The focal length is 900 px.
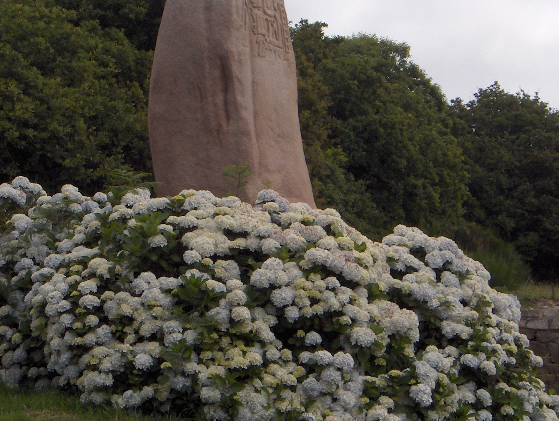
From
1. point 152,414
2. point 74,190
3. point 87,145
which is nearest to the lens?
point 152,414

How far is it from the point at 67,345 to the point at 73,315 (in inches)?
7.7

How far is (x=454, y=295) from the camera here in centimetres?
654

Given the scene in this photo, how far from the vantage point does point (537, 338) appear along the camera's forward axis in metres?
9.28

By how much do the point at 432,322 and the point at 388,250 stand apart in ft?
2.02

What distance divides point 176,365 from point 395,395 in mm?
1392

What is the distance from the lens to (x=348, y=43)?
1280 inches

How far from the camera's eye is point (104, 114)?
14.3 m

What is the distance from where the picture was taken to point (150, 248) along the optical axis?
6.13 metres

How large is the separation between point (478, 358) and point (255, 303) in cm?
159

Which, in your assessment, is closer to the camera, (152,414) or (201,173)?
(152,414)

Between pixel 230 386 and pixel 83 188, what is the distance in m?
9.14

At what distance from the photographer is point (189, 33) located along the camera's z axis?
733 cm

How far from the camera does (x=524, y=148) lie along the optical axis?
99.0 ft

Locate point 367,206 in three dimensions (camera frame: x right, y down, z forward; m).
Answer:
(1.88, -0.08, 19.70)

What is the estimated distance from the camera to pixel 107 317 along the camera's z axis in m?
5.95

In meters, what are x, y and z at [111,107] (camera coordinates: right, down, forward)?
(-2.70, -1.65, 14.36)

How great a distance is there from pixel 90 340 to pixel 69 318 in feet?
0.71

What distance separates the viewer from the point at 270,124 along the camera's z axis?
7.88m

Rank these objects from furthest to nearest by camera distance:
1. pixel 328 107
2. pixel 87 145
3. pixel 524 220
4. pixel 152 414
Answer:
pixel 524 220 > pixel 328 107 > pixel 87 145 > pixel 152 414

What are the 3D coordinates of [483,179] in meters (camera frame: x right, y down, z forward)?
(6.39, -0.98, 29.17)

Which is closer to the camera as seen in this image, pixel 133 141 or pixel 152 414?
pixel 152 414

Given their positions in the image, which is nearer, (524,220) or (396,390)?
(396,390)
